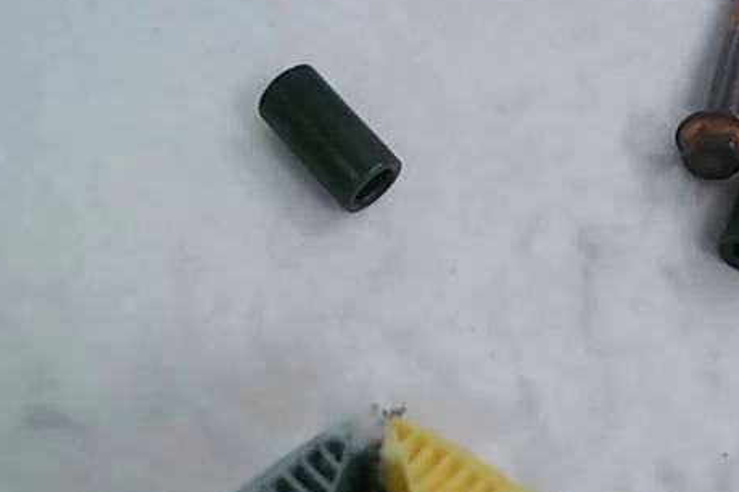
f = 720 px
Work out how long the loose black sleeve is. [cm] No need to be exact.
4cm
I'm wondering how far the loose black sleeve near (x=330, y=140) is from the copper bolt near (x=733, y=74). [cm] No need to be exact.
11cm
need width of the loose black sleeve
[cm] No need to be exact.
2cm
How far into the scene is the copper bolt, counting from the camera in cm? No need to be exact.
20cm
